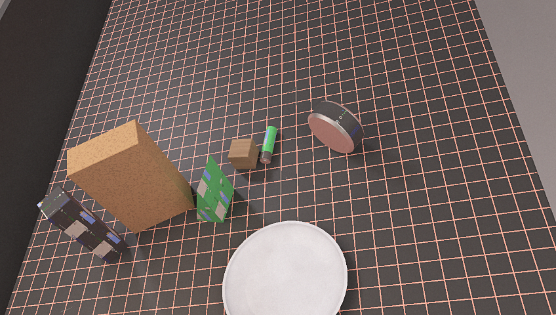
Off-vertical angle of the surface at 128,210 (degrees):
0
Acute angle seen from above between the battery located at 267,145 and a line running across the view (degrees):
80
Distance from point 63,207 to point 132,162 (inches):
4
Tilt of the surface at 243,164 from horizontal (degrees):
90
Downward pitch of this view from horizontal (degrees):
50
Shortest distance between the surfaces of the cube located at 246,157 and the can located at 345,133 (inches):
4
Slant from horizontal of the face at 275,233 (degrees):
25
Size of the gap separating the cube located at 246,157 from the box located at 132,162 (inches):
3
